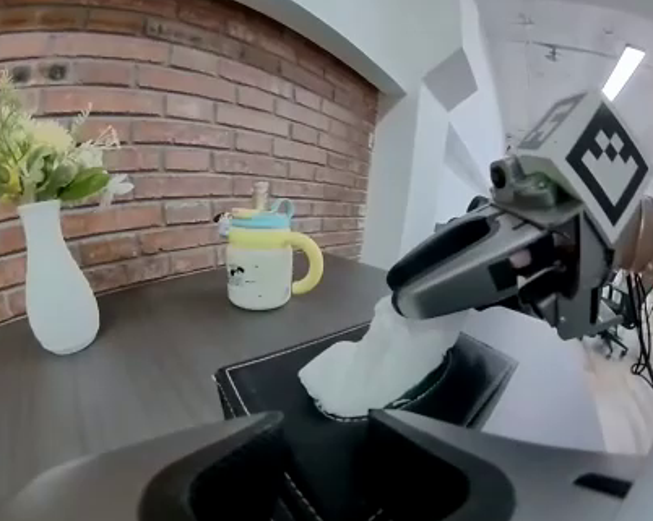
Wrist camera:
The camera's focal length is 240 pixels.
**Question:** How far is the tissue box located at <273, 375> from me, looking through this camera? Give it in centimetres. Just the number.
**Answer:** 13.9

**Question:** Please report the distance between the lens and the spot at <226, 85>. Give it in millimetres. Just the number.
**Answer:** 524

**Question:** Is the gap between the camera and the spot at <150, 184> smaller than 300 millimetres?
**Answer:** no

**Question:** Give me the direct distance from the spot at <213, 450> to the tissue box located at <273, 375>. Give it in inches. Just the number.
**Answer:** 3.5

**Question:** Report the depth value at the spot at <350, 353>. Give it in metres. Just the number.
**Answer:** 0.137

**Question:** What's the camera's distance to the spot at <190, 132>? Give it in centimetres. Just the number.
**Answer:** 49.4

